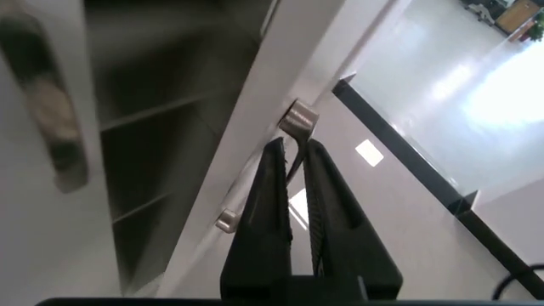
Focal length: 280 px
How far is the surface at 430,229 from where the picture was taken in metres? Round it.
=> approximately 1.3 meters
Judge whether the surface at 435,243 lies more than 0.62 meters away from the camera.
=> yep
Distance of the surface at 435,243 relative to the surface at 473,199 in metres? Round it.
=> approximately 0.3 meters
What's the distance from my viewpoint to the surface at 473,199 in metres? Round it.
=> approximately 1.4 meters
